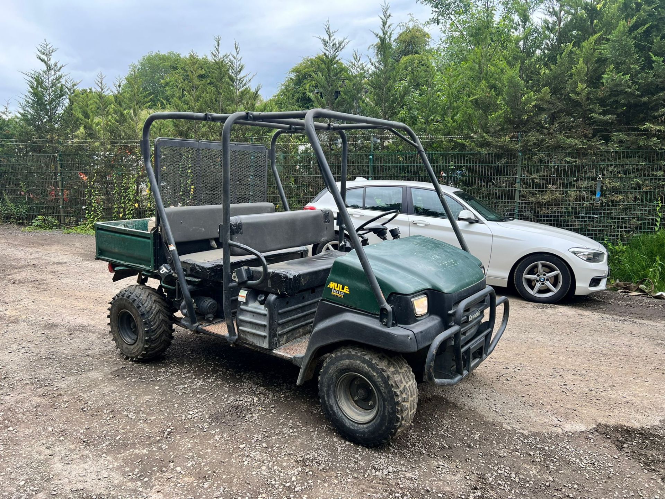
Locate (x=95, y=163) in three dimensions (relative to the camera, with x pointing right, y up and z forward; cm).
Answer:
(-622, 226, 1325)

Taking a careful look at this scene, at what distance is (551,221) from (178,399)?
305 inches

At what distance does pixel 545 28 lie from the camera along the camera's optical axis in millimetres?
10281

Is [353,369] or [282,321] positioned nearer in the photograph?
[353,369]

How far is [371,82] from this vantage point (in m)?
11.4

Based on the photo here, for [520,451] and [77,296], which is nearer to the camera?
[520,451]

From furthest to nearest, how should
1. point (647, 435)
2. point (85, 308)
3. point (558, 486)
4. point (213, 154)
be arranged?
point (85, 308) > point (213, 154) > point (647, 435) > point (558, 486)

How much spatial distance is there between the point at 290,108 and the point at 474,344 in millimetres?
14495

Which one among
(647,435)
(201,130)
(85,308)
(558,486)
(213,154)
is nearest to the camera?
(558,486)

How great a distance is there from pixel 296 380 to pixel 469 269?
1.72 meters

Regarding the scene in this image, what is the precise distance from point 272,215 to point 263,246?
27 centimetres

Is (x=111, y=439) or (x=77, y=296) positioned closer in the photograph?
(x=111, y=439)

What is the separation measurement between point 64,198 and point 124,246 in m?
10.5

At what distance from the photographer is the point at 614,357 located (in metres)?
5.00

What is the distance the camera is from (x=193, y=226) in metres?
4.70

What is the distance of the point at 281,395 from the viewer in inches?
157

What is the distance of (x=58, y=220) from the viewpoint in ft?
45.5

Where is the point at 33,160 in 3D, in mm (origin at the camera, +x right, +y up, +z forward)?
(-8169, 2439, 13797)

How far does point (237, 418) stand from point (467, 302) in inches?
71.6

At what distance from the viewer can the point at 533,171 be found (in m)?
9.41

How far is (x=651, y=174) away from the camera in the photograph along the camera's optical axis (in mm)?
8695

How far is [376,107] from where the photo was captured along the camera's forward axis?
11445mm

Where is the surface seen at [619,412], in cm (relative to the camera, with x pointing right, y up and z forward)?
(218, -124, 384)
